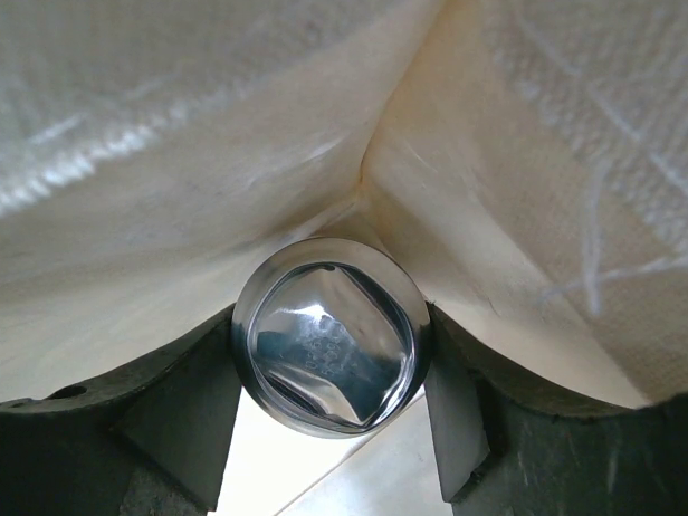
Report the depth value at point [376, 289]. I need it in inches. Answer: 4.8
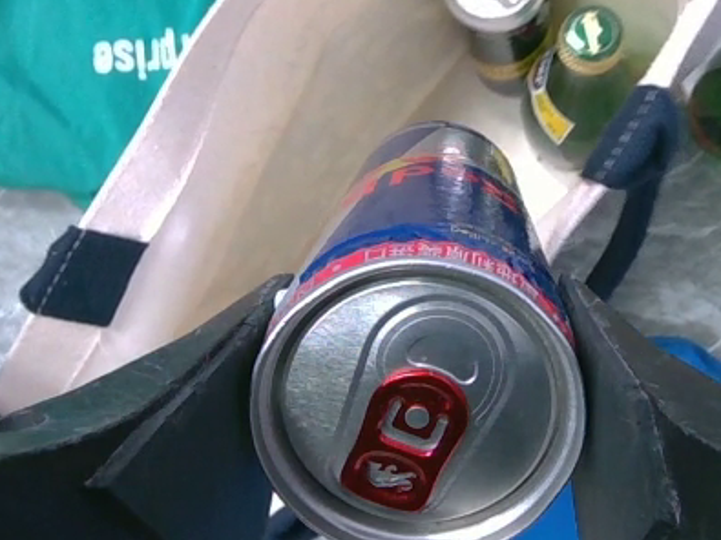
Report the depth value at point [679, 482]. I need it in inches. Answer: 2.6
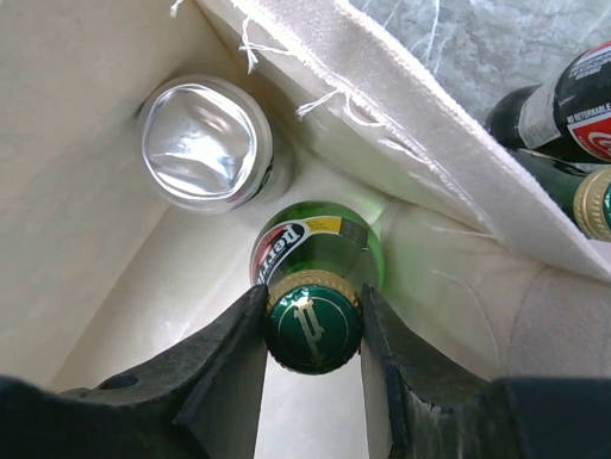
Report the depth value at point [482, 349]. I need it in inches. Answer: 4.5
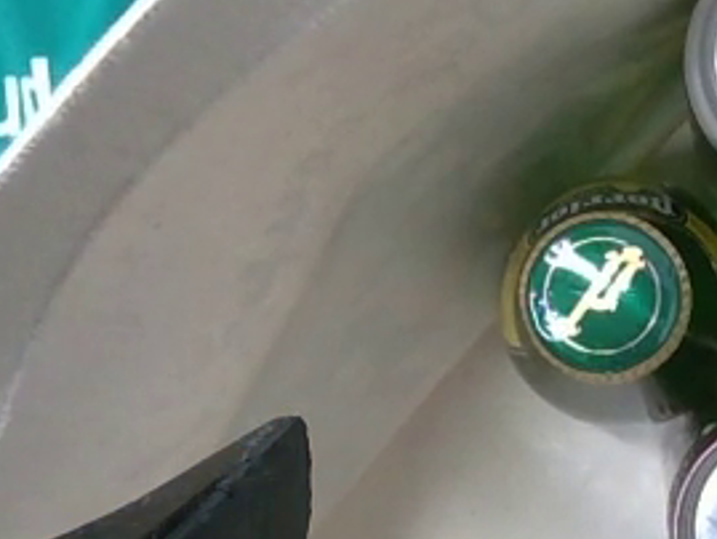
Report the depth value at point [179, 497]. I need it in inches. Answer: 4.5
